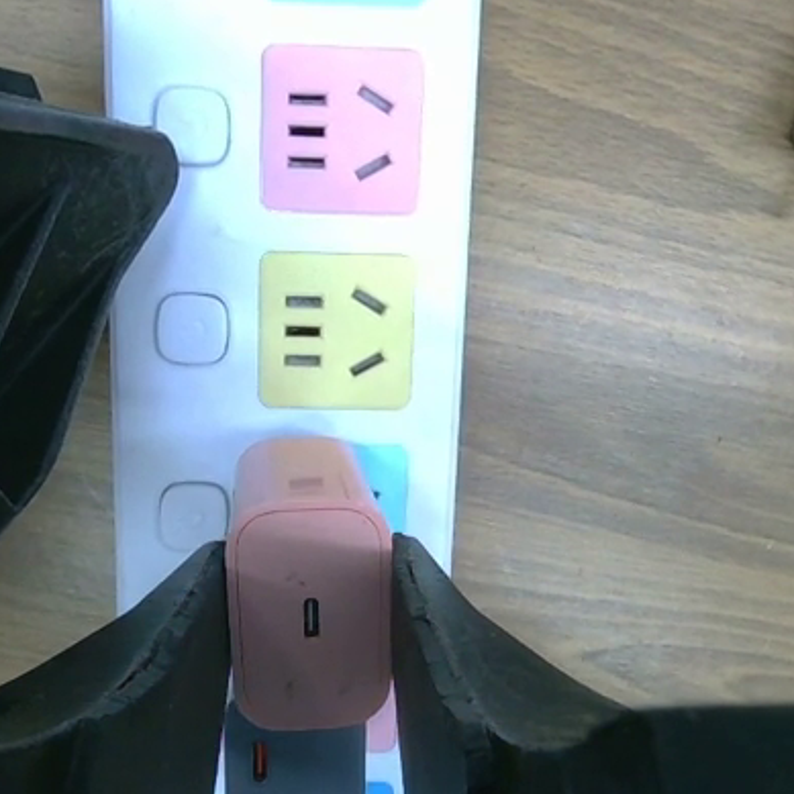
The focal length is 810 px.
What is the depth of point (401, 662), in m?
0.125
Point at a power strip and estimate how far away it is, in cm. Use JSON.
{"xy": [288, 303], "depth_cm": 17.4}
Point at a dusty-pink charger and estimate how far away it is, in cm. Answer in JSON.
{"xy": [307, 537], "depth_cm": 13.6}
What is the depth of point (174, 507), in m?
0.183
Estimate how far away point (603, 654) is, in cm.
22.7
